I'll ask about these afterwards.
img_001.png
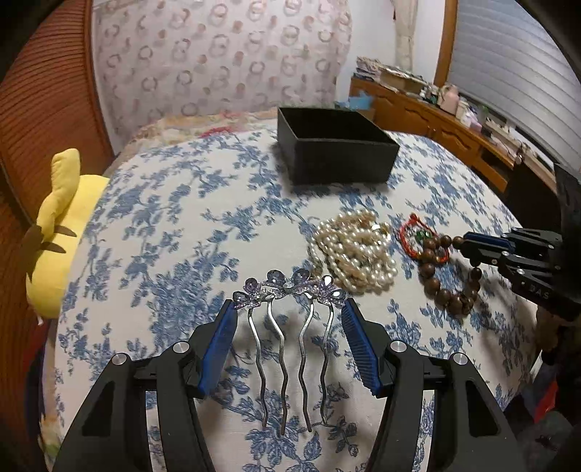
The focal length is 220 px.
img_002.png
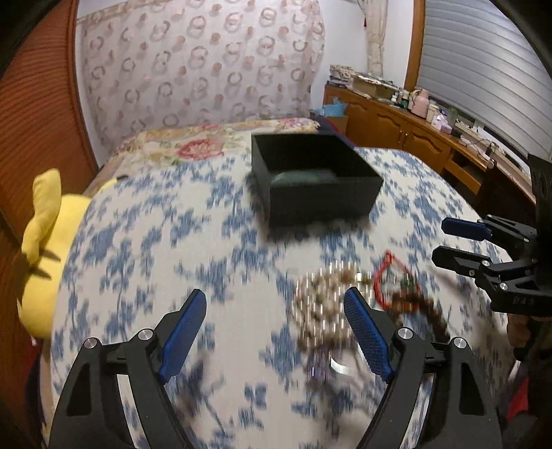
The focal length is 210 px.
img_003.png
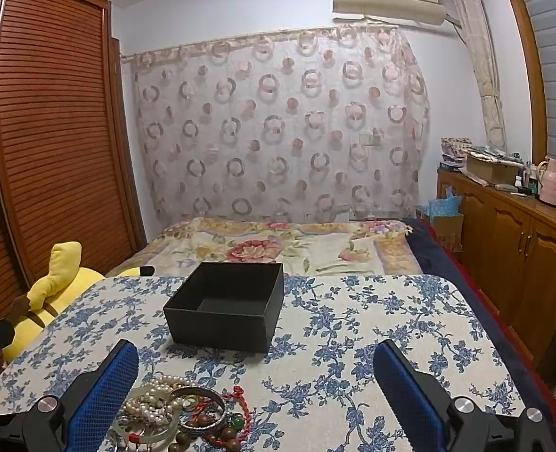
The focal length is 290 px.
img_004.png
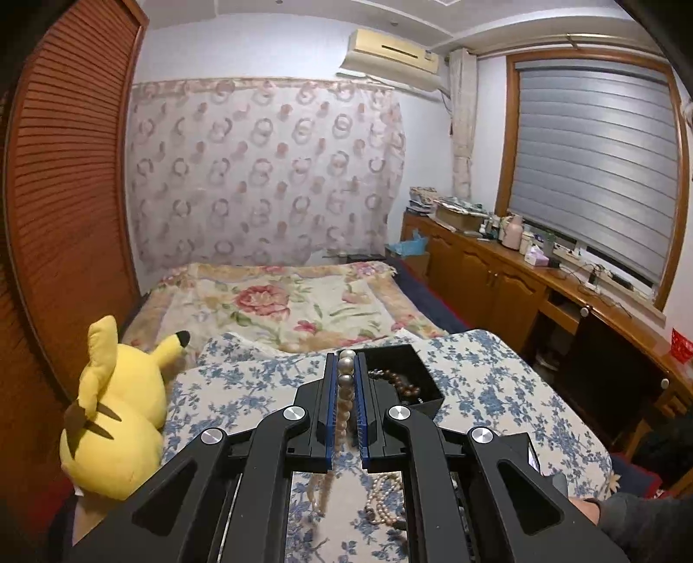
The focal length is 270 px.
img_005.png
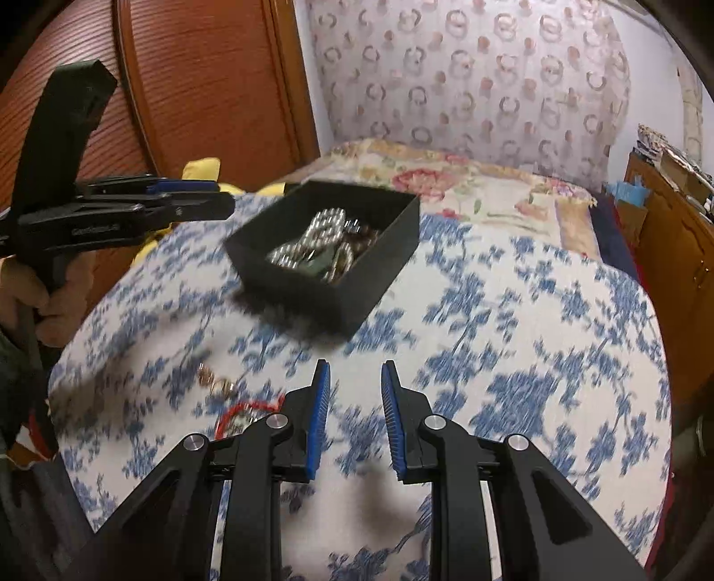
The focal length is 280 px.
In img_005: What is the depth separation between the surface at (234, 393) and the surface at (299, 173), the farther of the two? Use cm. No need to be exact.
I'd say 94 cm.
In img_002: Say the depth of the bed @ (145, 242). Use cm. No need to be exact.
20 cm.
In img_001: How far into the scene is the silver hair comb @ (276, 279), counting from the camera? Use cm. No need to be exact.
The silver hair comb @ (276, 279) sits about 13 cm away.
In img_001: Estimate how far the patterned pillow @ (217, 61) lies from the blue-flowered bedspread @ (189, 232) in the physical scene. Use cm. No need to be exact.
My estimate is 201 cm.
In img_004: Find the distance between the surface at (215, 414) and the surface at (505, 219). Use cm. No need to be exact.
Looks like 198 cm.
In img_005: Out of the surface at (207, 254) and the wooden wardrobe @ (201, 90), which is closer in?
The surface at (207, 254), it seems.
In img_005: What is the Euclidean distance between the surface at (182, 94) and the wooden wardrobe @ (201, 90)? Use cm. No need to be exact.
Roughly 8 cm.
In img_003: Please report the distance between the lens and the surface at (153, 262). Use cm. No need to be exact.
115 cm from the camera.
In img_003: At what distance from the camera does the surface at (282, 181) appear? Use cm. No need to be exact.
The depth is 223 cm.
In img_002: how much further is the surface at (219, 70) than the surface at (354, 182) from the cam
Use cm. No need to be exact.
Around 124 cm, I think.
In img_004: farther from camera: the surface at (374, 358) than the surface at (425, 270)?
No
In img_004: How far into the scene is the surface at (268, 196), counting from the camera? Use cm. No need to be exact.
Approximately 193 cm.
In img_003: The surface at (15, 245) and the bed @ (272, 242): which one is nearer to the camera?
That would be the surface at (15, 245).
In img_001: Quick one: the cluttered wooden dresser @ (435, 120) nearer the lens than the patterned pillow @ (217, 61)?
Yes
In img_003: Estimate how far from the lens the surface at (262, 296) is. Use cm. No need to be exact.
Approximately 42 cm.
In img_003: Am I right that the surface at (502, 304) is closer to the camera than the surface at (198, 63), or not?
Yes
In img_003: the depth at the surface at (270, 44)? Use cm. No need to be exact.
The depth is 191 cm.
